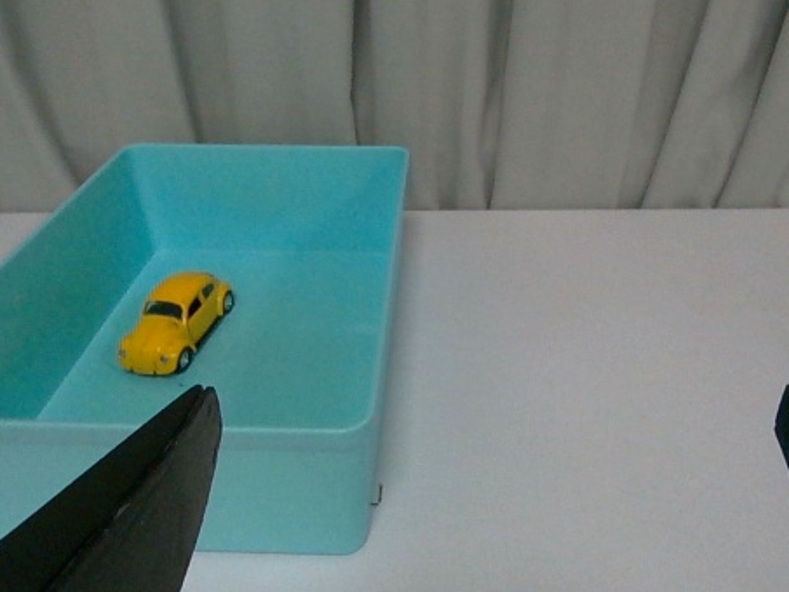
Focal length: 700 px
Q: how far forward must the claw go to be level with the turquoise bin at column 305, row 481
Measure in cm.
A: around 14.3 cm
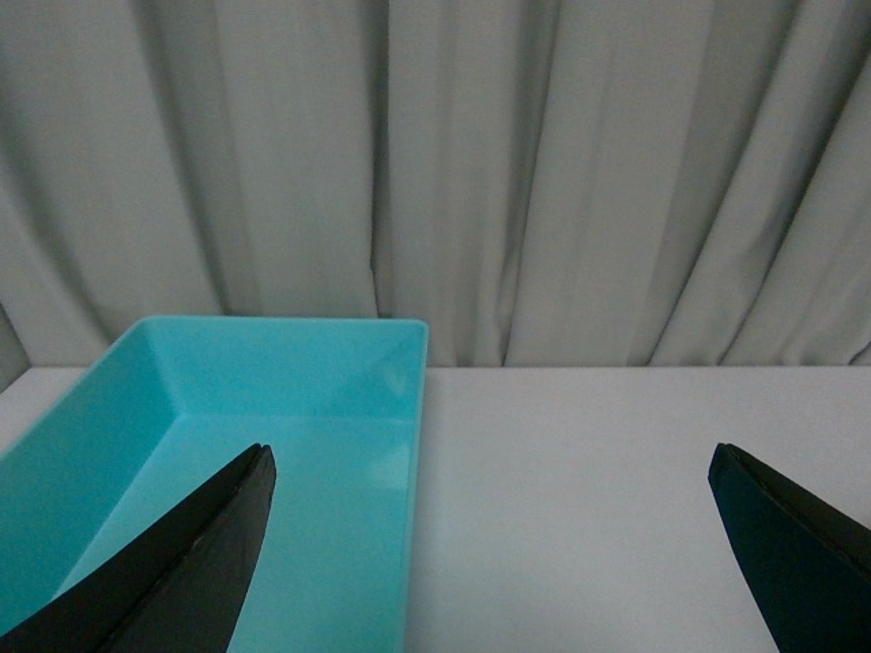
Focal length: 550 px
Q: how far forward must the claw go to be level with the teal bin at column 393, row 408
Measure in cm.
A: around 29.9 cm
